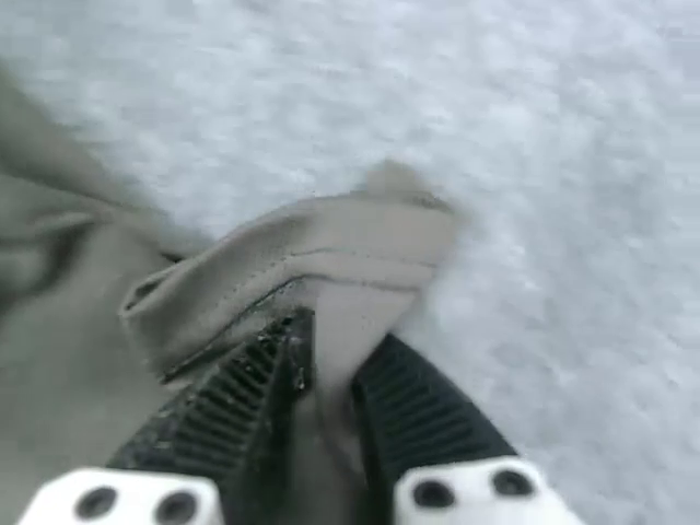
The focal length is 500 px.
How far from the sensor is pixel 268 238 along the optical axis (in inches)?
4.80

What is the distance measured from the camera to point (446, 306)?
0.457ft

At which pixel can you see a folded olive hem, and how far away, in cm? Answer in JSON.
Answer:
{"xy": [361, 246], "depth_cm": 12.5}

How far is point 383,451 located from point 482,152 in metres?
0.08

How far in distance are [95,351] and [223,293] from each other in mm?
35

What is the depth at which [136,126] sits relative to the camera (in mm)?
122

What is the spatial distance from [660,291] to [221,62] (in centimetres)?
13.9

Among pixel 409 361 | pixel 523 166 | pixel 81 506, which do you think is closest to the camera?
pixel 81 506

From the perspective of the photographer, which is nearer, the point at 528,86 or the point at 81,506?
the point at 81,506

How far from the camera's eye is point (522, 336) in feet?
0.47

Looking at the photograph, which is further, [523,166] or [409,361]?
[523,166]

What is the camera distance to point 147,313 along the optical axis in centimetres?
12.1

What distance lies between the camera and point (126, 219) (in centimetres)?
12.3

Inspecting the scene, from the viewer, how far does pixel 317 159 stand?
129 mm

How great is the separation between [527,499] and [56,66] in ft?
0.43

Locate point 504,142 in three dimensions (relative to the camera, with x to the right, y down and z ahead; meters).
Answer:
(0.044, -0.031, 0.135)

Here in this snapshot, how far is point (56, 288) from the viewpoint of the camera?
0.12m

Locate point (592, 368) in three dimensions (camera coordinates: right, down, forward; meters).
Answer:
(0.074, 0.034, 0.149)
